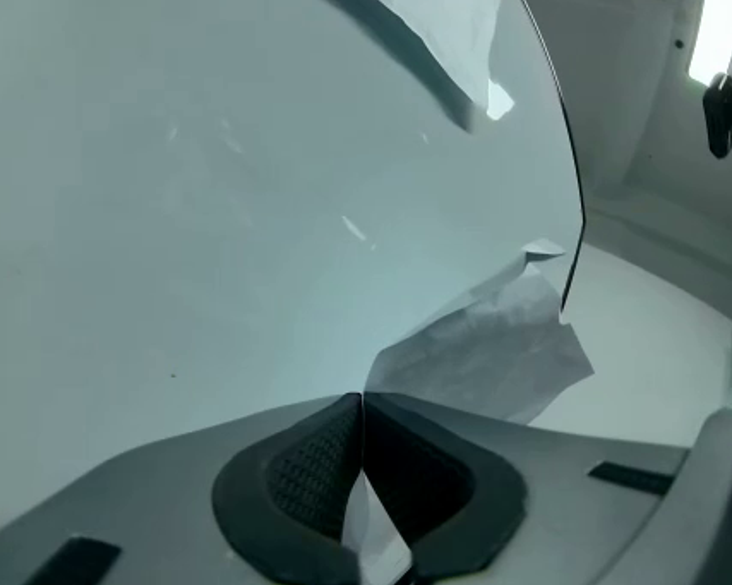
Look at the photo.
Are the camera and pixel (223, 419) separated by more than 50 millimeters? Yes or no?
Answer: yes
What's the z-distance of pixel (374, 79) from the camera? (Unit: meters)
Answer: approximately 0.121 meters
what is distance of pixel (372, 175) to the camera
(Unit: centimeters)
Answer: approximately 13.5 centimeters
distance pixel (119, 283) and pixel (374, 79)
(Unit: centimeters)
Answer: approximately 16.4 centimeters
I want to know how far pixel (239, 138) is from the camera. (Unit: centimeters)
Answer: approximately 9.0 centimeters
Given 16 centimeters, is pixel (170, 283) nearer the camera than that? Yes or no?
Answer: yes
